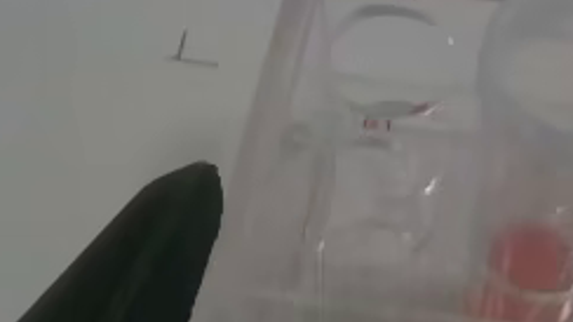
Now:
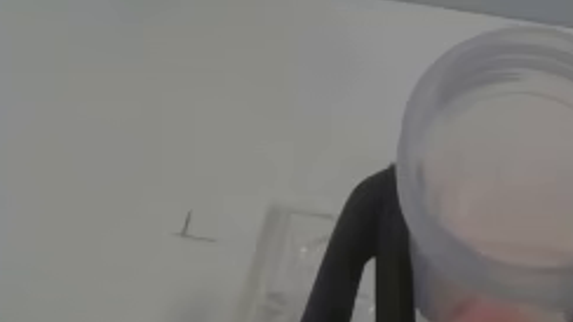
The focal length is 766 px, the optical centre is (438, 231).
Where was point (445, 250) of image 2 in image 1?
moved
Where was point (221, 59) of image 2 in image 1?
out of view
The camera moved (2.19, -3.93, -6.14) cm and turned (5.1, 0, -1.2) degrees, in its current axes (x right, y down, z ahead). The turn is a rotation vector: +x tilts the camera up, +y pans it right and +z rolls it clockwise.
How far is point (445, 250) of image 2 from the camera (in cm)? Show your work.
Match in image 1: it moved, so can't triangulate
Depth ≈ 9.7 cm
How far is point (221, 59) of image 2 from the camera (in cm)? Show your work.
Match in image 1: out of view, so can't triangulate
Depth ≈ 37.0 cm
